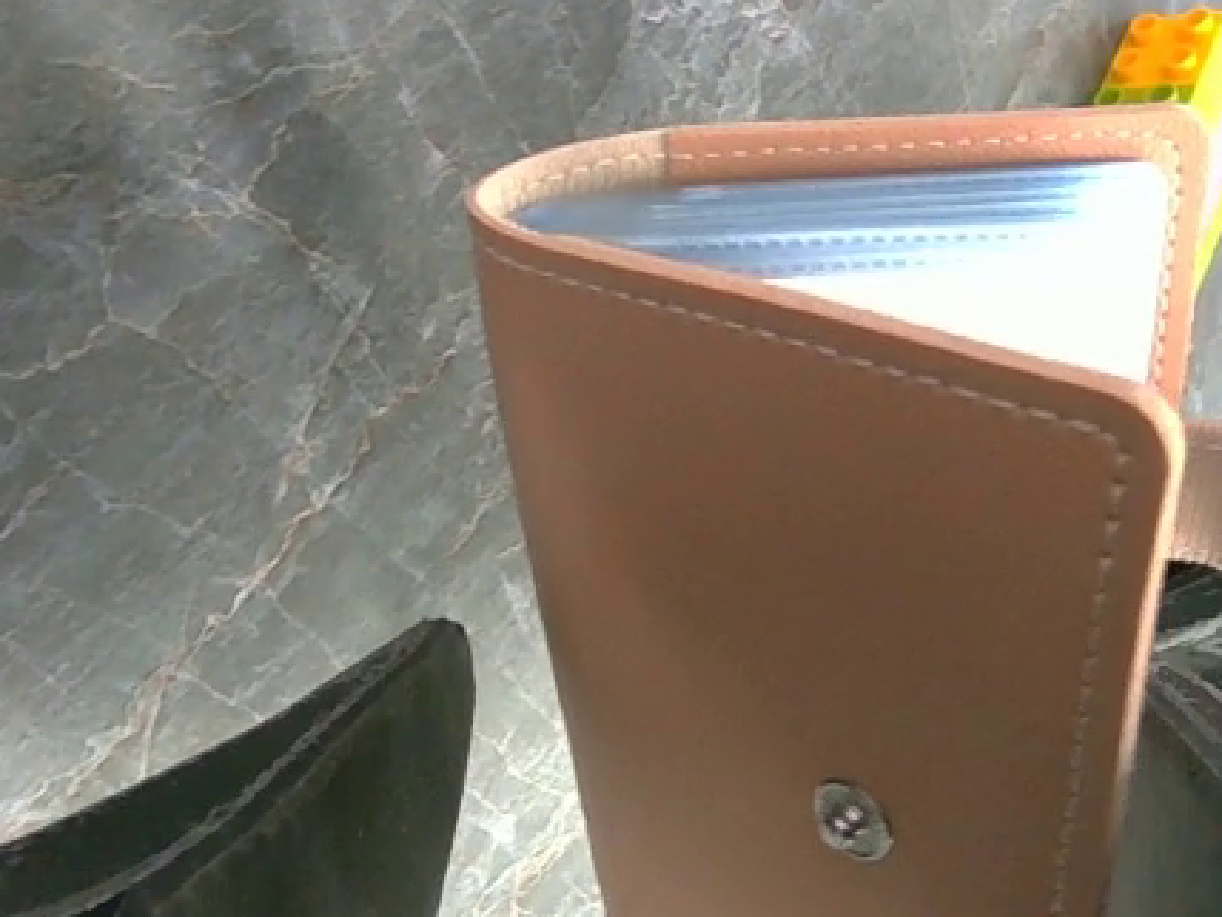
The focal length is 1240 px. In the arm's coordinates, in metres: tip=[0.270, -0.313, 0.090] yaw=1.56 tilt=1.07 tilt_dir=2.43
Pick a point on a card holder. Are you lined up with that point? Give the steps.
Card holder: pixel (861, 508)
Where the gripper would land if lowered vertically: (383, 553)
Error right in the picture: about -0.028 m (as if seen from straight overhead; perspective puts the point's pixel right of the landing spot)
Error up in the picture: about 0.024 m
Picture right, in the arm's axes = (cos(yaw), sin(yaw)) = (cos(1.56), sin(1.56)) = (0.011, 1.000)
Picture up, in the arm's axes = (-sin(yaw), cos(yaw)) = (-1.000, 0.011)
Move = error right * picture right + error up * picture up = -0.028 * (0.011, 1.000) + 0.024 * (-1.000, 0.011) = (-0.024, -0.028) m
Goal = tip + move = (0.270, -0.313) + (-0.024, -0.028) = (0.246, -0.341) m
Length of the move = sqrt((-0.024)^2 + (-0.028)^2) = 0.037 m
Lined up (within 0.02 m)? 0.037 >= 0.02, so no
